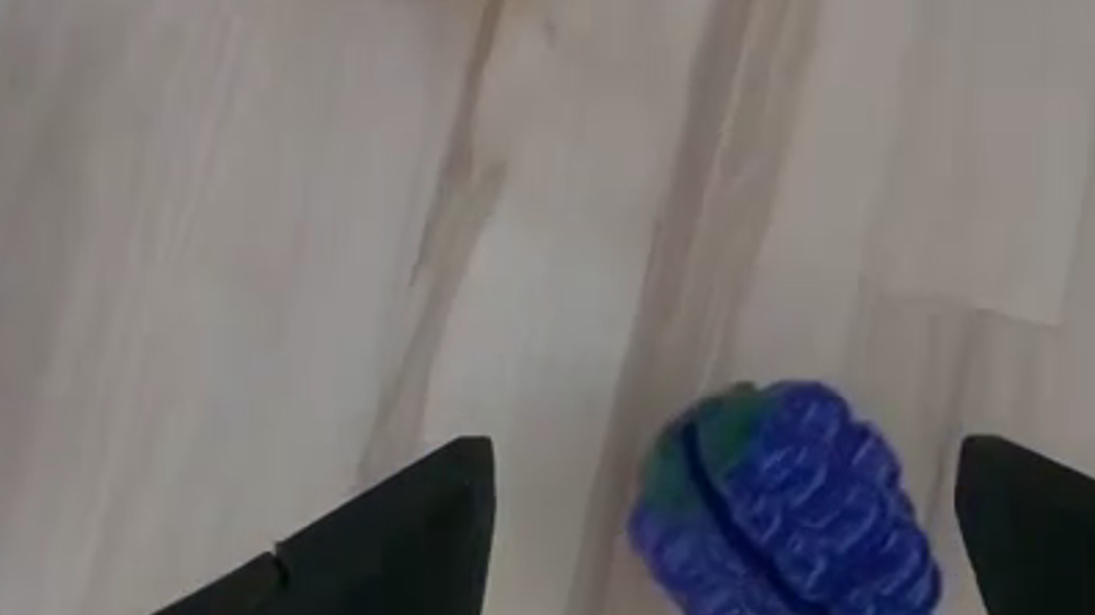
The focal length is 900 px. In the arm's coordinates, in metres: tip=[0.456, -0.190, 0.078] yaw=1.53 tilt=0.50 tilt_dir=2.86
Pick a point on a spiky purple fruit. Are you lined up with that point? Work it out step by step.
Spiky purple fruit: at (787, 530)
Going straight down, the gripper lands at: (679, 475)
Error right in the image ≈ 0.017 m
Error up in the image ≈ -0.008 m
Image right, in the arm's axes = (cos(yaw), sin(yaw)) = (cos(1.53), sin(1.53)) = (0.041, 0.999)
Image up, in the arm's axes = (-sin(yaw), cos(yaw)) = (-0.999, 0.041)
Move = error right * image right + error up * image up = 0.017 * (0.041, 0.999) + (-0.008) * (-0.999, 0.041) = (0.009, 0.017) m
New position = tip + move = (0.456, -0.190) + (0.009, 0.017) = (0.465, -0.173) m
Distance to move = sqrt(0.009^2 + 0.017^2) = 0.019 m
Lined up (within 0.02 m)? 0.019 < 0.02, so yes
